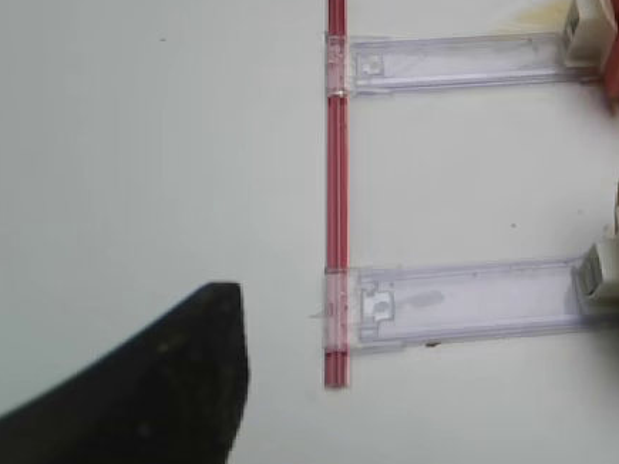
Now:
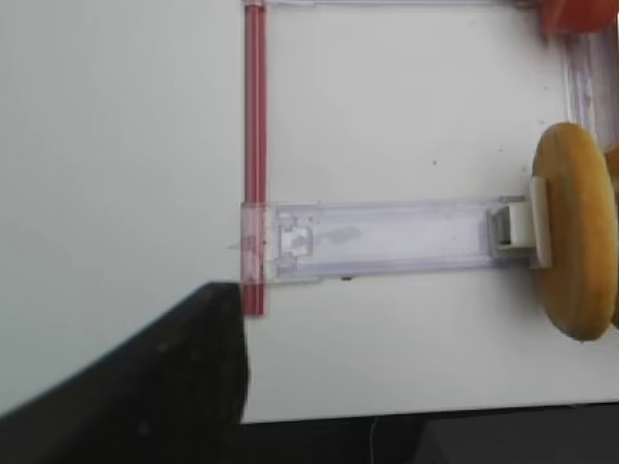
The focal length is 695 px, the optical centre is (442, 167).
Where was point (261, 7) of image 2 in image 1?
[342, 98]
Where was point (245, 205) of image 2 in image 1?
[327, 272]
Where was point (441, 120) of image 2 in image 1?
[517, 185]
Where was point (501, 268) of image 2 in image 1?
[593, 327]
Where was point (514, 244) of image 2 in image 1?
[605, 281]
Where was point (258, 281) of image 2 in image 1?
[340, 348]
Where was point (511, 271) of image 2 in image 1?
[605, 331]
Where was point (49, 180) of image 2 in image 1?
[142, 256]
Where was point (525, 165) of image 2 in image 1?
[607, 221]
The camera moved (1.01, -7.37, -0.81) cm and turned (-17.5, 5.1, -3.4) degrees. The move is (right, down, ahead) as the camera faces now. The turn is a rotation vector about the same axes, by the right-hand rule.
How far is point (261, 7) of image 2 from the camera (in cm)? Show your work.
Match in image 1: (342, 98)
Lens distortion: small
With the camera's turn undone = (342, 98) rotated by (17.5, -5.1, 3.4) degrees = (278, -143)
Shift in y = -143 - 7 = -150 px
Pixels from centre = -143 - 167 = -310 px
Depth = (focal length * move down - pixels from centre * move ahead) / shift = (695 * (-7.37) - (-310) * (-0.81)) / (-150) = (-5122.15 - 251.1) / (-150) = -5373.25 / (-150) = 35.8 cm
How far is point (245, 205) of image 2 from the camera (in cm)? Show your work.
Match in image 1: (327, 272)
Lens distortion: small
With the camera's turn undone = (327, 272) rotated by (17.5, -5.1, 3.4) degrees = (262, 49)
Shift in y = 49 - 205 = -156 px
Pixels from centre = 49 - 167 = -118 px
Depth = (focal length * move down - pixels from centre * move ahead) / shift = (695 * (-7.37) - (-118) * (-0.81)) / (-156) = (-5122.15 - 95.58) / (-156) = -5217.73 / (-156) = 33.4 cm
